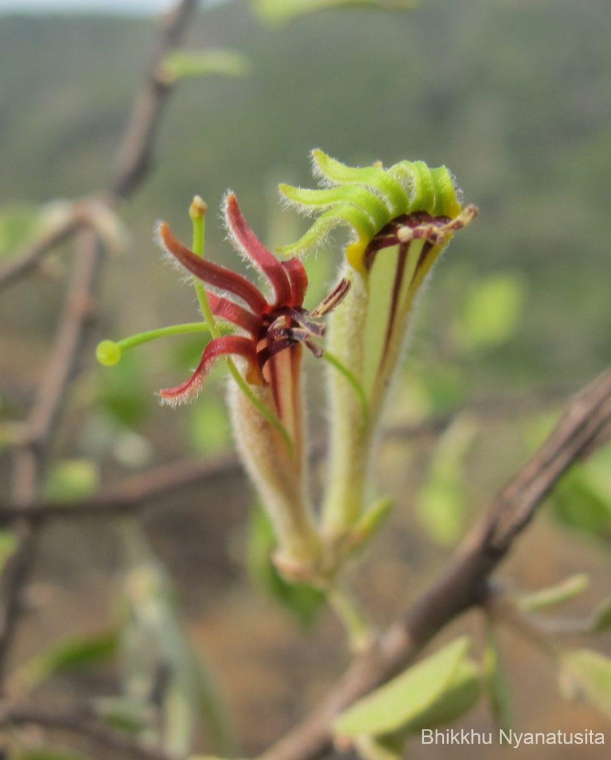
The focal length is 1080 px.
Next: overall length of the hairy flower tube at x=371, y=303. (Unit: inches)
I'd guess 1.1 inches.
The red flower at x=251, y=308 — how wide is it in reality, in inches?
The red flower at x=251, y=308: about 0.6 inches.
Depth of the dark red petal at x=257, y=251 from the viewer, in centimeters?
Approximately 7.5 centimeters.
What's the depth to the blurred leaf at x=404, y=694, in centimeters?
Around 8.2 centimeters.
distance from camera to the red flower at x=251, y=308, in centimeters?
Estimated at 7.7 centimeters.
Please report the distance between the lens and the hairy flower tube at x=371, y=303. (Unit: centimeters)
8.1 centimeters or so.
